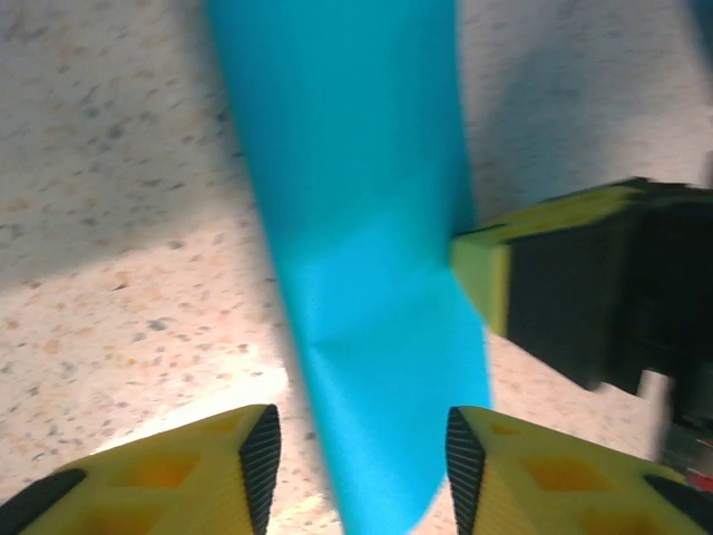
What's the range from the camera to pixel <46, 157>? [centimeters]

Approximately 11.3 centimeters.

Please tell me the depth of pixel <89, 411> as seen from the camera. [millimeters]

I'd say 133 millimeters.

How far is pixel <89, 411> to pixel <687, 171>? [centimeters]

roughly 30.0 centimeters

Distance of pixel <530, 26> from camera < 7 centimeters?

no

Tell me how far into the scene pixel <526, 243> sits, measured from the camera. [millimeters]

I'd say 133 millimeters.

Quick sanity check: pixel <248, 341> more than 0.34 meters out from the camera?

no

